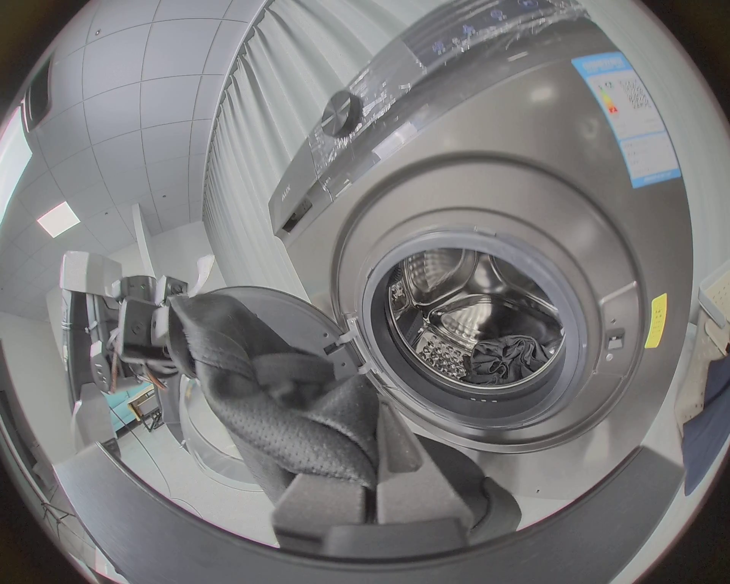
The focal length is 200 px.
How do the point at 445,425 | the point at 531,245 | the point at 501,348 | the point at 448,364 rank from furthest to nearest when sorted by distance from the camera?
1. the point at 448,364
2. the point at 501,348
3. the point at 445,425
4. the point at 531,245

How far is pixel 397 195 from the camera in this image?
0.694 ft

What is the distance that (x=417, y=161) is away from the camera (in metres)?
0.172

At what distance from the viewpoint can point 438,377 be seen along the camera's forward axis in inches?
14.72

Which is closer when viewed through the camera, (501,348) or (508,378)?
(508,378)

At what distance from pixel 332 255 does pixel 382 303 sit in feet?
0.394

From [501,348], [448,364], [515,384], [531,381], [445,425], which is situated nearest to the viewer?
[531,381]

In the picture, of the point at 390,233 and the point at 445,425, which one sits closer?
the point at 390,233

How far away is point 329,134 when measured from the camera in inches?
7.77

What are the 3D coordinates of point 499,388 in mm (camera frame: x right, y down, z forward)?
(243, 176, 296)

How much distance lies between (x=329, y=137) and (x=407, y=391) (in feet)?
1.425

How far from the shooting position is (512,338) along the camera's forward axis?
1.340ft

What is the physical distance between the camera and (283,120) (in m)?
0.885

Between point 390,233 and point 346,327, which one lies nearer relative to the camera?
point 390,233

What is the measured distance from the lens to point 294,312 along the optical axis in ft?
1.082

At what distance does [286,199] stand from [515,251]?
360 millimetres

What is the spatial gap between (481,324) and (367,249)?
17.83 inches

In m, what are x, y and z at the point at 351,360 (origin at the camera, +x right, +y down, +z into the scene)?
(-0.028, 0.129, 0.360)

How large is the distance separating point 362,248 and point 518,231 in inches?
7.86

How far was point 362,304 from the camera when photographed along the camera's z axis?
1.069 feet

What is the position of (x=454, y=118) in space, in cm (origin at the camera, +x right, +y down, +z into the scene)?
(7.8, -15.2, 12.9)

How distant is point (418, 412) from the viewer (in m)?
0.357

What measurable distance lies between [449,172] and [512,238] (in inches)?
3.36
